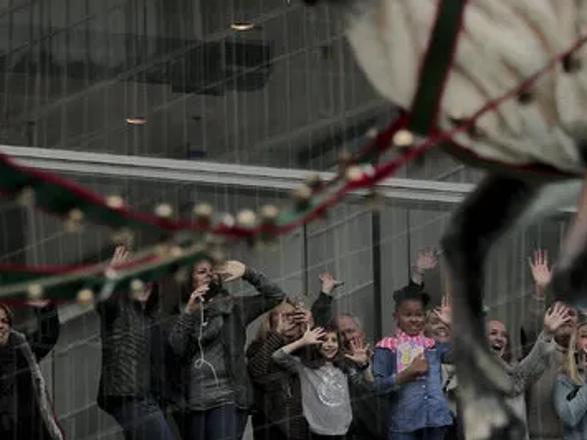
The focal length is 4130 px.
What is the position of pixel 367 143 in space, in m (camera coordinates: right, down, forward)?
(0.20, -0.21, 11.06)

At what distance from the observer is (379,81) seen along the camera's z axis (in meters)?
11.2

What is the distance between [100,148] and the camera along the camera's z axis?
22743 mm

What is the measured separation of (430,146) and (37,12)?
12.1m

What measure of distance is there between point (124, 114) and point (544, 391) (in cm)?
292

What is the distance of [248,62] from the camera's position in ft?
76.4

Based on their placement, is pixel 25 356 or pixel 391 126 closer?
pixel 391 126

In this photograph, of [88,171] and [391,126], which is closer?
[391,126]

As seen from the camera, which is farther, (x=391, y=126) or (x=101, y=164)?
(x=101, y=164)

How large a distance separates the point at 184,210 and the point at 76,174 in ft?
2.22

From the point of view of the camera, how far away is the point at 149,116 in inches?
901

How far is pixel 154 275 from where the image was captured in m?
9.92

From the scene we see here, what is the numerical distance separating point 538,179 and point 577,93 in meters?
0.41

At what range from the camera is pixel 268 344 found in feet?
68.9

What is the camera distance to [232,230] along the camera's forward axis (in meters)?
10.1

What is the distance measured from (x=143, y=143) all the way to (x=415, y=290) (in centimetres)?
184

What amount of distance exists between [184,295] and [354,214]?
9.27ft

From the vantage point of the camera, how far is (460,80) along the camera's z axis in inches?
434

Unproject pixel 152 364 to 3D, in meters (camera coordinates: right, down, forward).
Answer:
(-0.71, 0.73, 20.79)

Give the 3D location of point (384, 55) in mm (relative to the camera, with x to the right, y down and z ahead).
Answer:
(245, -443, 11115)

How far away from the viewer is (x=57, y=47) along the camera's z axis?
22.7 m
